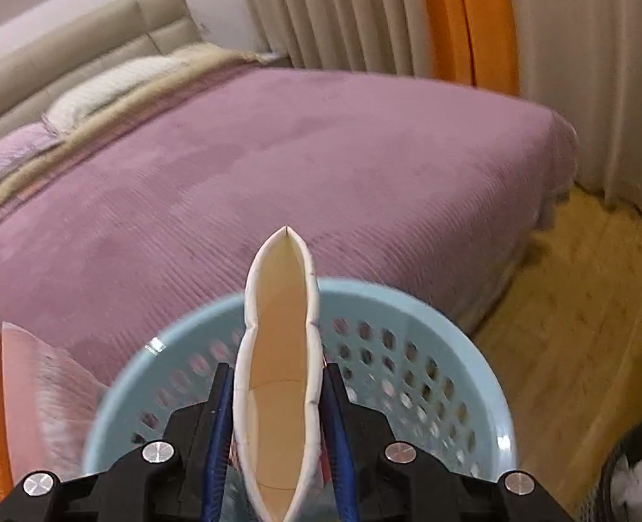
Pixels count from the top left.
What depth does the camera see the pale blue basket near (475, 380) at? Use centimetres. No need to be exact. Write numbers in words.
Twenty-one centimetres.
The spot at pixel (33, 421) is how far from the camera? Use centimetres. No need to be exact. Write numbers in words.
Twenty-two centimetres.
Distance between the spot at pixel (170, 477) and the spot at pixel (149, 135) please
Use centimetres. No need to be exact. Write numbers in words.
One hundred forty-seven centimetres.
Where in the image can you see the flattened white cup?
(281, 380)
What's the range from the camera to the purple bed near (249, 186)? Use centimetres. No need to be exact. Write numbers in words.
Eighty centimetres.
